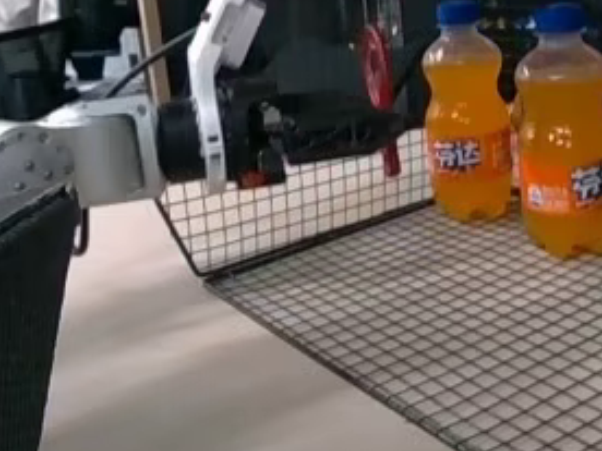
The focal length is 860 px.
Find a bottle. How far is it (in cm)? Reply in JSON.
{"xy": [570, 205], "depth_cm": 52.5}
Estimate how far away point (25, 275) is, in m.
0.085
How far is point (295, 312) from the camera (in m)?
0.517
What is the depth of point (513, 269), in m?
0.541
